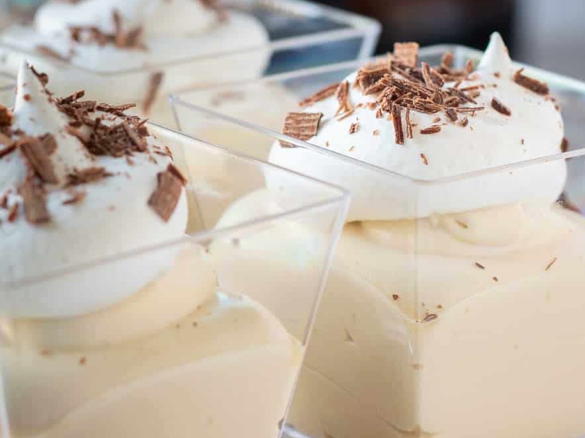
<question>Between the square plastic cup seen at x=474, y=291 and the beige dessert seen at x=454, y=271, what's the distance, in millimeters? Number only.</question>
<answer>4</answer>
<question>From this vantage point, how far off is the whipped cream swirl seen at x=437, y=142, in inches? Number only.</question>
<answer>12.4</answer>
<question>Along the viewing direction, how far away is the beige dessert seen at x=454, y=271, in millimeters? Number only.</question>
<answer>316</answer>
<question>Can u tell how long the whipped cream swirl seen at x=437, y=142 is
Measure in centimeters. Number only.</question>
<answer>4.0</answer>
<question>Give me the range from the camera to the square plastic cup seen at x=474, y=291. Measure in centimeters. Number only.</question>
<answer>31.7</answer>
